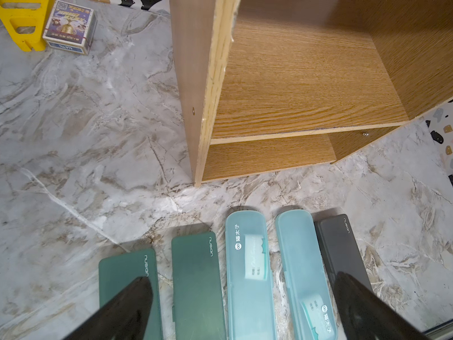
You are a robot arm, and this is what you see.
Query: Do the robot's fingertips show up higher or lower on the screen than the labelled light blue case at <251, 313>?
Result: The robot's fingertips are higher in the shot.
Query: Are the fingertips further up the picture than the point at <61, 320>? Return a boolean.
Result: True.
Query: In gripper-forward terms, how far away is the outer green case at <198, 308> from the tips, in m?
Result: Around 0.101 m to go.
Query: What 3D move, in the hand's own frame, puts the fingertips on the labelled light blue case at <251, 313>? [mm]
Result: Move the gripper 12 mm to the right, 223 mm down and 112 mm forward.
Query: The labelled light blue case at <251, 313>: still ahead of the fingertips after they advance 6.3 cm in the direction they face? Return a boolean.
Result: True
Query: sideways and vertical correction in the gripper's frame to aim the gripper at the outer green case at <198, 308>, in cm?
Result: To center the outer green case at <198, 308> on the tool axis, the gripper moves 6.4 cm to the left and 19.2 cm down.
